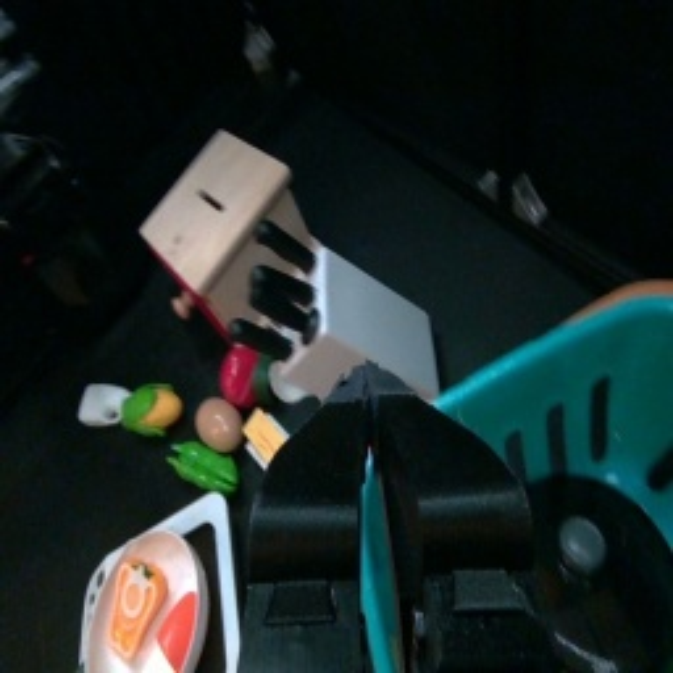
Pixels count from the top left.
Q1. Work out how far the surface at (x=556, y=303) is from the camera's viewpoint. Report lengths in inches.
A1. About 15.3 inches

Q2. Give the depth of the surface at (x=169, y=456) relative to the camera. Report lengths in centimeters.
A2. About 47.5 centimeters

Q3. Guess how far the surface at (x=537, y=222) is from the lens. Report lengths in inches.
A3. About 16.3 inches

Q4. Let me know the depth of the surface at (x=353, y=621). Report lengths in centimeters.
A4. About 6.7 centimeters

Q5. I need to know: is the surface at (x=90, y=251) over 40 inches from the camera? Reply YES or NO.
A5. NO

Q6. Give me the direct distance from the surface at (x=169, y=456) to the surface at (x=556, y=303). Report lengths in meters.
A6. About 0.430 meters

